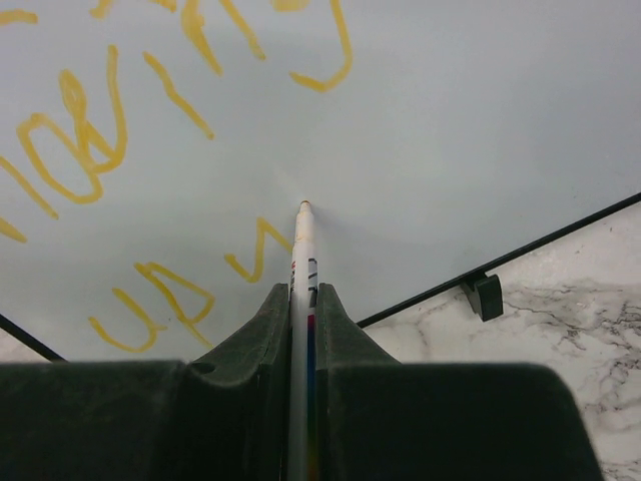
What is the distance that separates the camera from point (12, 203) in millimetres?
160

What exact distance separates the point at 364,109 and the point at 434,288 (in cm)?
11.4

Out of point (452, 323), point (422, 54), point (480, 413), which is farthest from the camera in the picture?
point (452, 323)

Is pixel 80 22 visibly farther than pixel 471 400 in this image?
Yes

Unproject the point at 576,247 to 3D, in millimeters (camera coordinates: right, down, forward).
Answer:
(155, 3, 238)

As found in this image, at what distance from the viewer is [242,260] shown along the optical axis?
7.64 inches

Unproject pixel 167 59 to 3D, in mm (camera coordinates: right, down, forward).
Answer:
(-56, -66, 141)

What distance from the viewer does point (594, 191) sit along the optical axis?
210 mm

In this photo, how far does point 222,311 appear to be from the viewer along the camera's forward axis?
21.0 cm

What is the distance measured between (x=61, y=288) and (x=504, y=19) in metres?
0.227

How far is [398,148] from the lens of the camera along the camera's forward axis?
176mm

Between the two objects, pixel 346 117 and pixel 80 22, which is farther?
pixel 346 117

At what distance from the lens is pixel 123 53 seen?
13.8 centimetres

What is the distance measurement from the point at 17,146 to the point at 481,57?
186 millimetres

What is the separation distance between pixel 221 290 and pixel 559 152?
183 mm

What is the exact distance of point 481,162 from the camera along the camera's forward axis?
0.188 meters

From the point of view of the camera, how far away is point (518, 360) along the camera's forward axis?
0.783 feet

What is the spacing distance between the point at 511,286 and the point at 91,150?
0.771 ft

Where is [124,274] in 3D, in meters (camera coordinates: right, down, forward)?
(-0.095, 0.015, 0.187)

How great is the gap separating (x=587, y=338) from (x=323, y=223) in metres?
0.178

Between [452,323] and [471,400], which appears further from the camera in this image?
[452,323]

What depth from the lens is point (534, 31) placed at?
158mm

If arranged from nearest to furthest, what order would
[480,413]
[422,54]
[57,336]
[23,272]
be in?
[480,413], [422,54], [23,272], [57,336]
